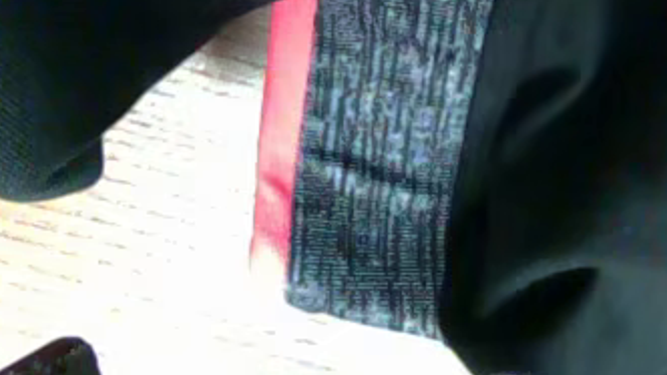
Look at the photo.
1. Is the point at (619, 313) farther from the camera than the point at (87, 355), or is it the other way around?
Measured from the camera, the farther of the point at (619, 313) and the point at (87, 355) is the point at (619, 313).
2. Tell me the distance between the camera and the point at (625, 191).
The point at (625, 191) is at a depth of 0.141 m.
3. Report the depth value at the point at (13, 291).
The distance from the camera to the point at (13, 291) comes out to 0.179 m.
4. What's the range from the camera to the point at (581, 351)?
Along the camera's viewing axis, the point at (581, 351) is 0.163 m out.
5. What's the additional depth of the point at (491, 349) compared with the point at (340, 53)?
The range offset of the point at (491, 349) beyond the point at (340, 53) is 0.024 m.
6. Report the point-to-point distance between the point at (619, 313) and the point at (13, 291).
Taking depth into account, the point at (619, 313) and the point at (13, 291) are 0.155 m apart.
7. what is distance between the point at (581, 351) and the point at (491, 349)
The actual distance between the point at (581, 351) and the point at (491, 349) is close to 0.023 m.
